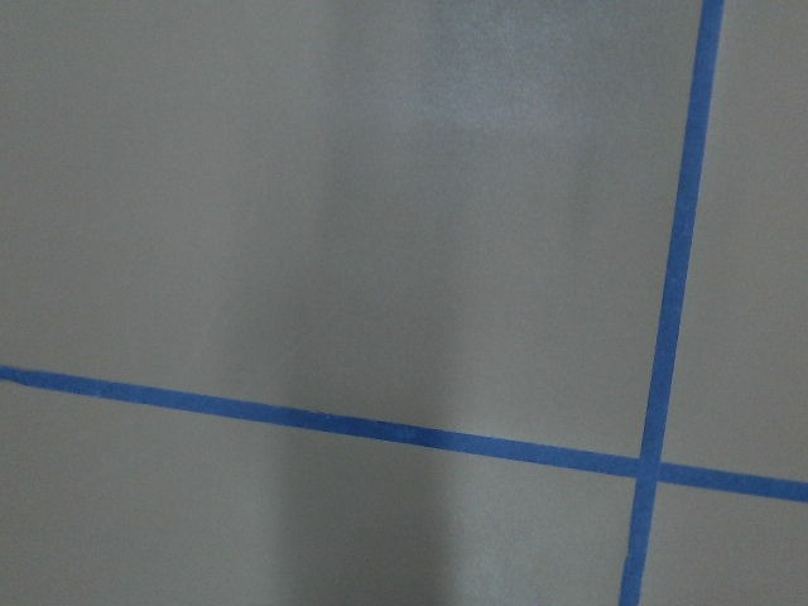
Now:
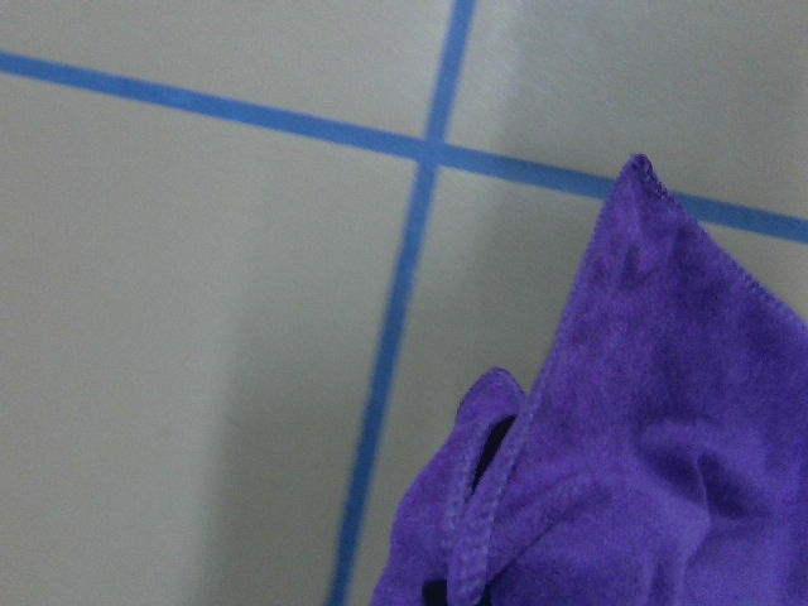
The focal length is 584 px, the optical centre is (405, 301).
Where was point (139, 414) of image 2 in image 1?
out of view
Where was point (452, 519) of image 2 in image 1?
out of view
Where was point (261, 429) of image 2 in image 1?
out of view
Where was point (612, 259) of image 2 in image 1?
out of view
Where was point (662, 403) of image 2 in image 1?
out of view
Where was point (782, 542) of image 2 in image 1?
out of view
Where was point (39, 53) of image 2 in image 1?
[260, 392]
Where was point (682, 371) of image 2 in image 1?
out of view
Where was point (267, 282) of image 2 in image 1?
[505, 588]
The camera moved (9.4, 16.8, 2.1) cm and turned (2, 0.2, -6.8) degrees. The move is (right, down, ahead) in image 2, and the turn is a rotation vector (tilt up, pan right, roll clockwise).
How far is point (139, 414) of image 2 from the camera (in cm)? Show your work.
Same point in image 1: out of view, so can't triangulate
Estimated depth ≈ 27.1 cm
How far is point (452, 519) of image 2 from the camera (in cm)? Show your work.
Same point in image 1: out of view, so can't triangulate
Estimated depth ≈ 17.7 cm
